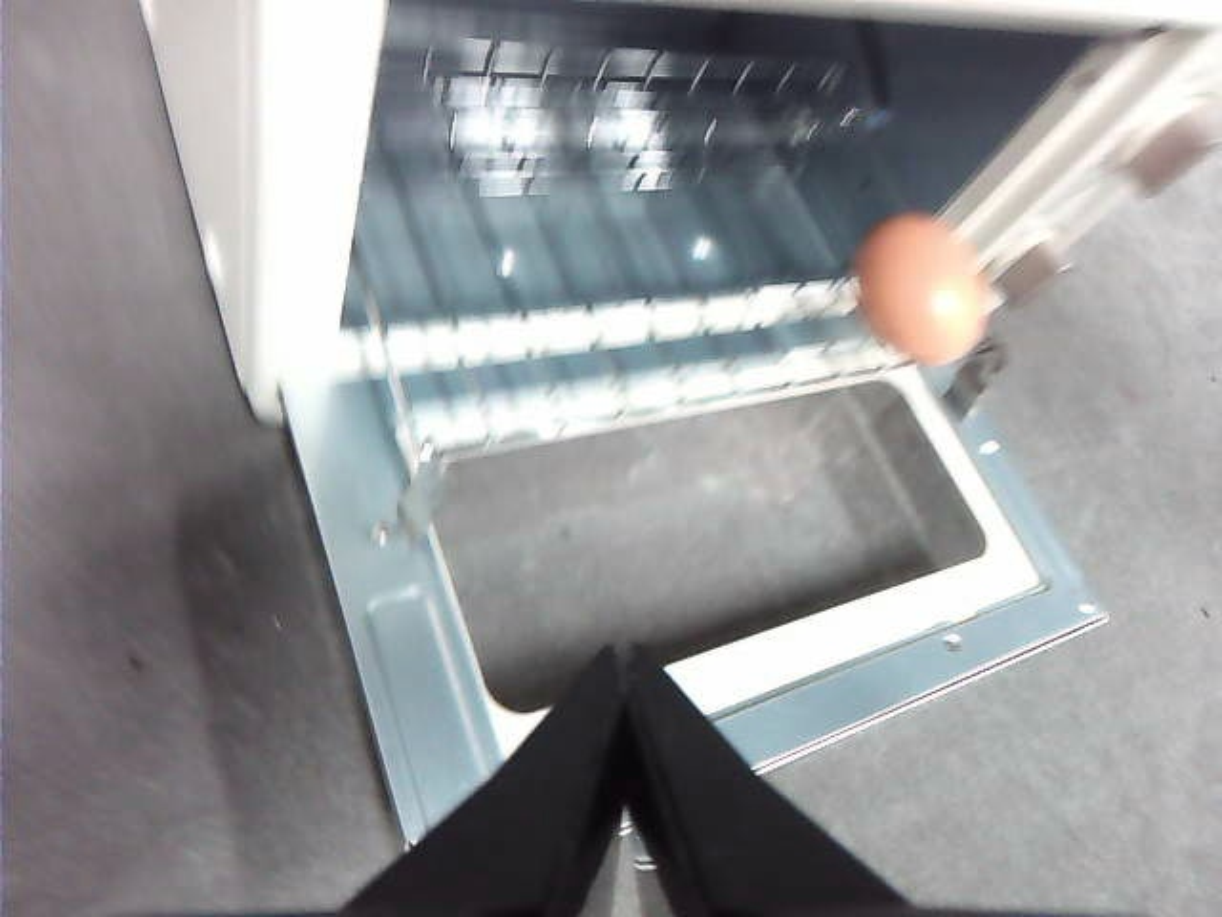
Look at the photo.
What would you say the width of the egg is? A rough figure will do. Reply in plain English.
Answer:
Looks like 52 mm.
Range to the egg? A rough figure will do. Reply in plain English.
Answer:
Close to 352 mm.
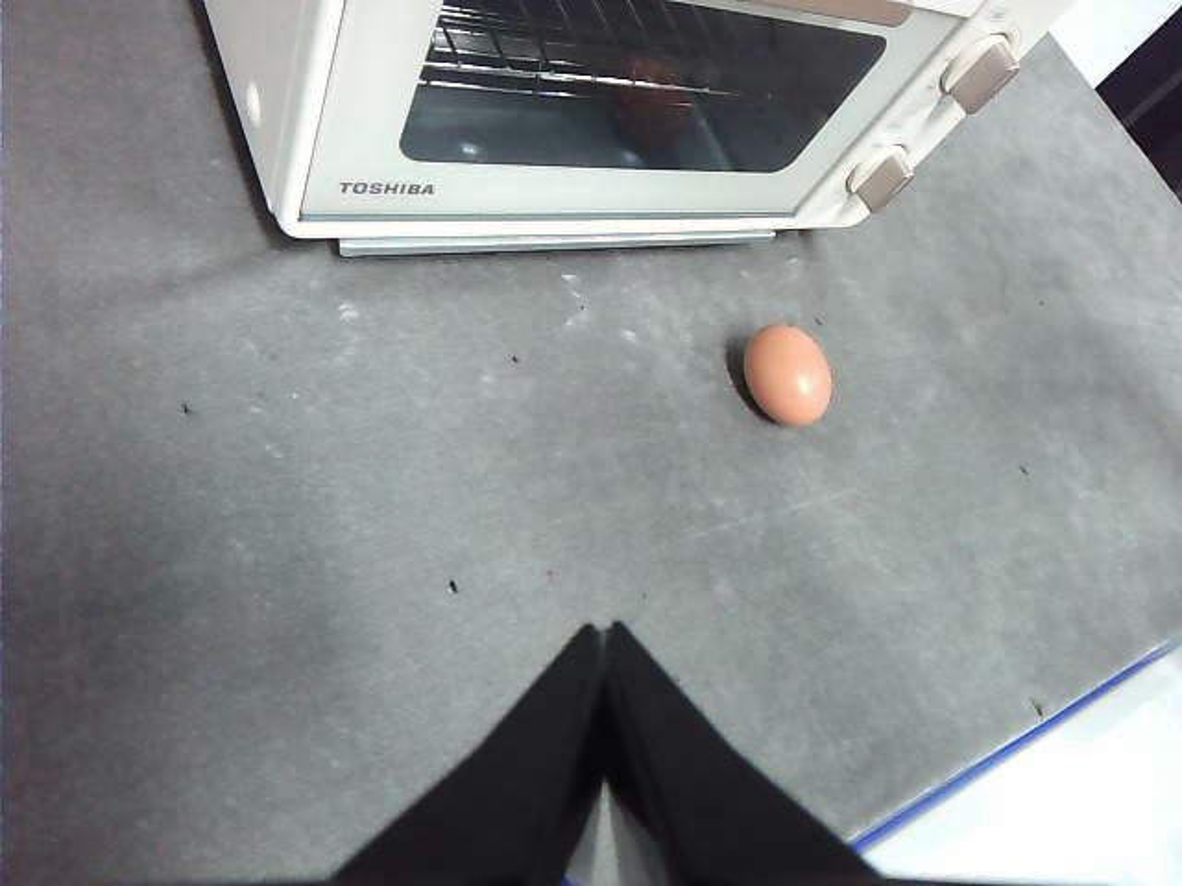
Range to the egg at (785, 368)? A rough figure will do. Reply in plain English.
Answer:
Close to 452 mm.
